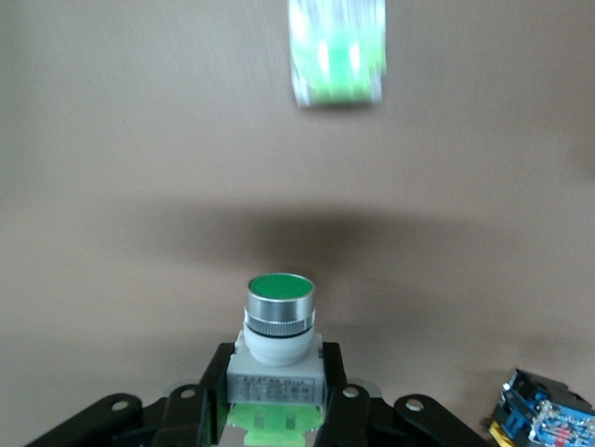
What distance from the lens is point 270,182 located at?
17.8 cm

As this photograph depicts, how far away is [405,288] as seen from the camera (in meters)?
0.193

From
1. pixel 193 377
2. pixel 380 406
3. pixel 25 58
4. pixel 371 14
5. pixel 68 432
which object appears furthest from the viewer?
pixel 193 377

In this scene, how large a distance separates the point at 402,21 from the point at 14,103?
183 millimetres

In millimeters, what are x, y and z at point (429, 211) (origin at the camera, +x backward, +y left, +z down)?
(-183, -66, -8)

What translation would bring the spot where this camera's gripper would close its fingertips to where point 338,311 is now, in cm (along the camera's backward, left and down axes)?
(-3.1, -3.1, -1.7)

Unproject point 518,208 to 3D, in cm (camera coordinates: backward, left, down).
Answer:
(-18.3, -11.2, -1.0)

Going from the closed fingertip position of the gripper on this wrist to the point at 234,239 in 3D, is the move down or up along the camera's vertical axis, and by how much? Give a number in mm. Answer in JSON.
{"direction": "up", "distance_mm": 56}

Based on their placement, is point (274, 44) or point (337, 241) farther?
point (337, 241)

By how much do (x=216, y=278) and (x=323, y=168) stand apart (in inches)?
3.14

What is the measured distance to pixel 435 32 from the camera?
6.43 inches

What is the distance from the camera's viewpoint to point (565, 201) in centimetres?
18.3

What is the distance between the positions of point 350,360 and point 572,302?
12.7cm

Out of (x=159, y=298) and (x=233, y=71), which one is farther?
(x=159, y=298)

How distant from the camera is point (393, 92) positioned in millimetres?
169

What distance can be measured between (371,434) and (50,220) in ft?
0.580

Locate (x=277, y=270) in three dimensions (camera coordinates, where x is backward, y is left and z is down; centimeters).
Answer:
(-18.9, 1.2, 2.2)

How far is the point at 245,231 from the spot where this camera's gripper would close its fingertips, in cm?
6.6

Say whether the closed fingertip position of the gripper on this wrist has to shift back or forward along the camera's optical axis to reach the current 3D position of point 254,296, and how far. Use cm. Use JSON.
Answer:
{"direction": "back", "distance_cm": 2.9}

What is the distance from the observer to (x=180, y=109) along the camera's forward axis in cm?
16.9

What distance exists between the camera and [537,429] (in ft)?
0.604

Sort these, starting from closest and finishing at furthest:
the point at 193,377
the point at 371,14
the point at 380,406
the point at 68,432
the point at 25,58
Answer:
the point at 68,432
the point at 380,406
the point at 371,14
the point at 25,58
the point at 193,377

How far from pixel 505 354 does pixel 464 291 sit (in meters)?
0.048

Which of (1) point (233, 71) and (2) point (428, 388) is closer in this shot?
(1) point (233, 71)

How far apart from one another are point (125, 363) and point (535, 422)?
8.70 inches

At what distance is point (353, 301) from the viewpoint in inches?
7.63

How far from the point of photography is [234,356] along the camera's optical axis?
5.55 inches
